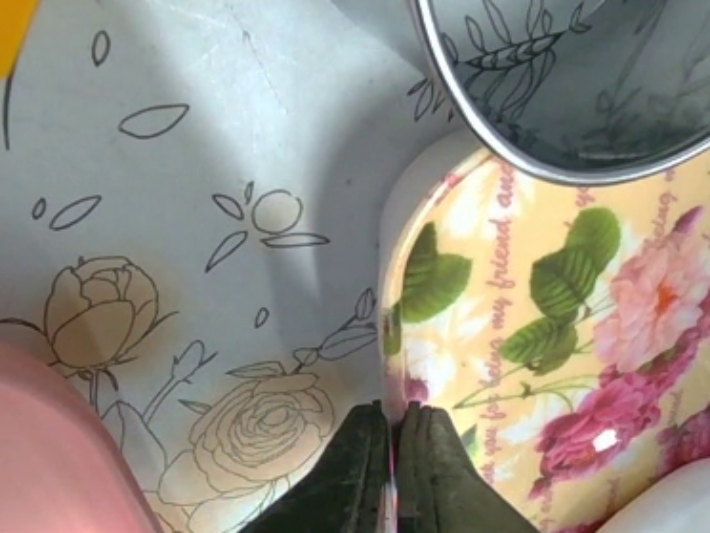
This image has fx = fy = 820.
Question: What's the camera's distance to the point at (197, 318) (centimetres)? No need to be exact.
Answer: 13 cm.

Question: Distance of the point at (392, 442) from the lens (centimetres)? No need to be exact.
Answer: 12 cm.

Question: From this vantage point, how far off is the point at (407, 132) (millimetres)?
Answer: 127 mm.

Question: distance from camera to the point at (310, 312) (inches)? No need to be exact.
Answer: 5 in.

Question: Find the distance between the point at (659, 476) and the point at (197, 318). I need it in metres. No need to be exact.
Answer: 0.14 m.

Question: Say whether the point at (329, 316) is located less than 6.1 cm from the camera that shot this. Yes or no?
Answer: No.

